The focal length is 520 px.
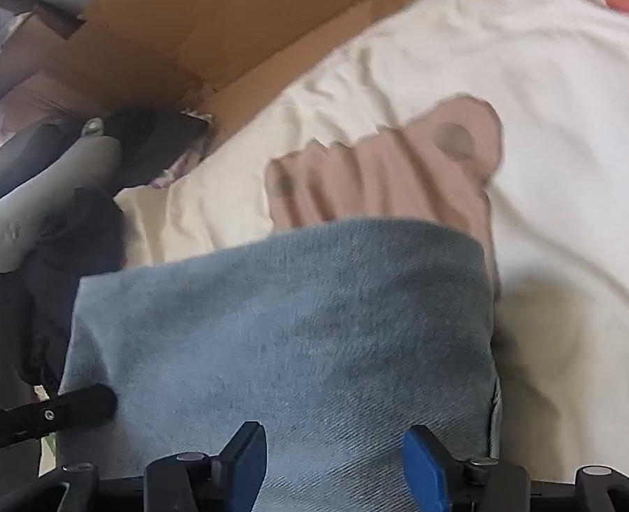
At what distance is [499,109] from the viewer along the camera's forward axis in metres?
0.257

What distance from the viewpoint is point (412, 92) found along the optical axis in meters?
0.318

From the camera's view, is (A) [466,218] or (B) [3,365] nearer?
(A) [466,218]

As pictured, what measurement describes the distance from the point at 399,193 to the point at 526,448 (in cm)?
15.7

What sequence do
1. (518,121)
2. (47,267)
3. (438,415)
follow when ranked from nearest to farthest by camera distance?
(438,415) → (518,121) → (47,267)

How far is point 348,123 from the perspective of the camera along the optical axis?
1.173 feet

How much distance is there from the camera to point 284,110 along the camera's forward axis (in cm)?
43.8

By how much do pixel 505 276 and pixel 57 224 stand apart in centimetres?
51.1

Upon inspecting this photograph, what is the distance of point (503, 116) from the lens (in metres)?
0.254

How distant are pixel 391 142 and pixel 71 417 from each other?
9.61 inches

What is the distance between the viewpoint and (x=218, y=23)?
1.816 feet

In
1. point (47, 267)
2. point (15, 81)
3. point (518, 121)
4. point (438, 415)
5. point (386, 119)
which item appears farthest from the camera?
point (15, 81)

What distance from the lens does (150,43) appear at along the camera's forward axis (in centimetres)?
60.4

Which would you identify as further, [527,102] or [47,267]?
[47,267]

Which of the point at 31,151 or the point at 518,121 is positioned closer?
the point at 518,121

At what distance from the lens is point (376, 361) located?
0.540 ft

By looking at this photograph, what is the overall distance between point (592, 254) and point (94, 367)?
25.7 centimetres

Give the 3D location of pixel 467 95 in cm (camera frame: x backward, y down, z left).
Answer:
(-28.0, -9.4, -8.6)

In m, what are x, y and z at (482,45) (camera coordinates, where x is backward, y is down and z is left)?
(-0.286, -0.130, -0.098)

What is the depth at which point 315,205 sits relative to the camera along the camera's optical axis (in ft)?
1.126

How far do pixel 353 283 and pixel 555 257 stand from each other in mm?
93

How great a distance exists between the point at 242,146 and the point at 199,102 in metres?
0.272

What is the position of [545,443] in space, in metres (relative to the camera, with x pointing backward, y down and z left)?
(-0.174, 0.069, -0.087)
